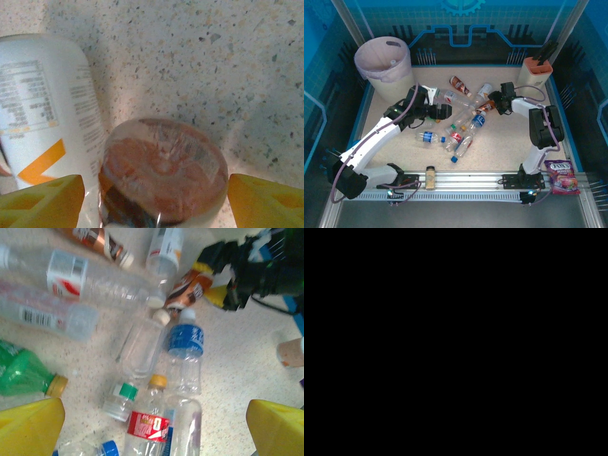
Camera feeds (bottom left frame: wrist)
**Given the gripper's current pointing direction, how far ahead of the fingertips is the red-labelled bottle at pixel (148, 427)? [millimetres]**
102mm more.

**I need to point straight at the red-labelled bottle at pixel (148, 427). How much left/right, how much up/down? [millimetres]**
8mm to the left and 145mm down should do it.

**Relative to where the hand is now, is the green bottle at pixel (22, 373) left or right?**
The green bottle at pixel (22, 373)? left.

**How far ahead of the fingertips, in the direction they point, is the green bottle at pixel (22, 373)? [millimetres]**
106mm forward.

